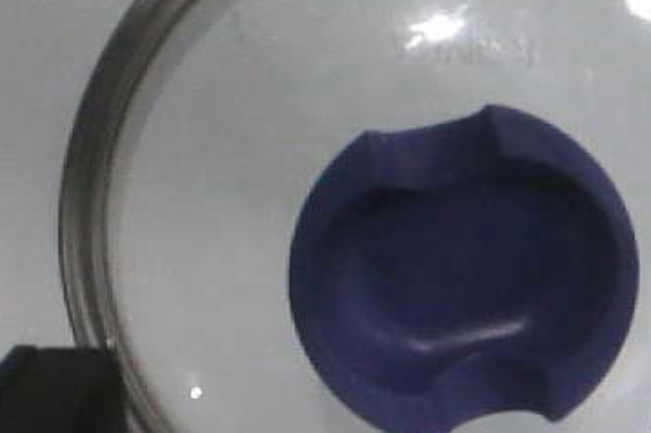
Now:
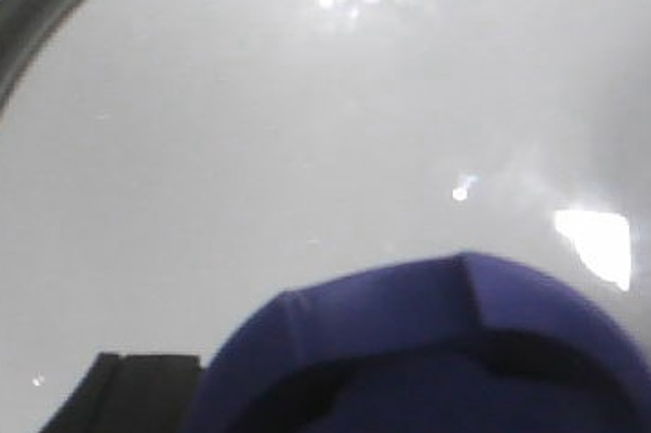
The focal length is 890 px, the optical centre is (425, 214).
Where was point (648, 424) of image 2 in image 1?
on the gripper
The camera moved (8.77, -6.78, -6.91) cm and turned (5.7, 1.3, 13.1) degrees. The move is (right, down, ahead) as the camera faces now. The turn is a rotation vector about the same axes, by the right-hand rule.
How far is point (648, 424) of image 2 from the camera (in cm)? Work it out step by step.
Match in image 1: it moves with the camera, so can't triangulate
Depth ≈ 9.1 cm
